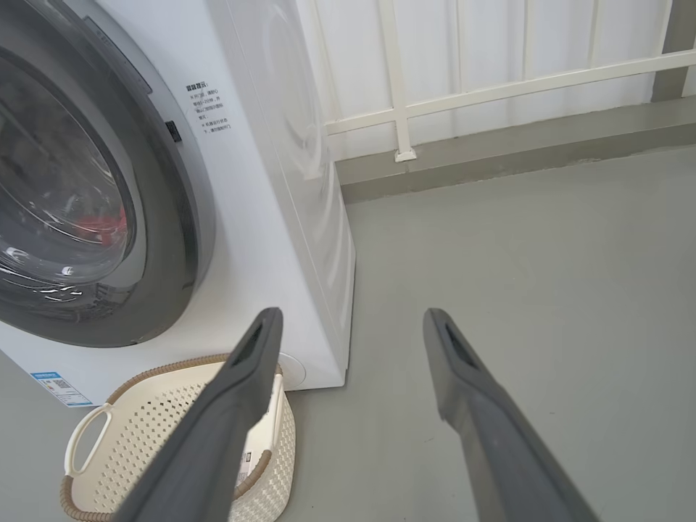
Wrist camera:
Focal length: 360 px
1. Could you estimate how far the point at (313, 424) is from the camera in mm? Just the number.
566
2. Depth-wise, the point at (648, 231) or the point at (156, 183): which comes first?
point at (156, 183)
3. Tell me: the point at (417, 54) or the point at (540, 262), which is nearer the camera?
point at (540, 262)
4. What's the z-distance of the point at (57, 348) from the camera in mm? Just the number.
575
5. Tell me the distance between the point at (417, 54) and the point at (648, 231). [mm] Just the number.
771
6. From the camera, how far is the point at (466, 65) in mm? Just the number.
1054
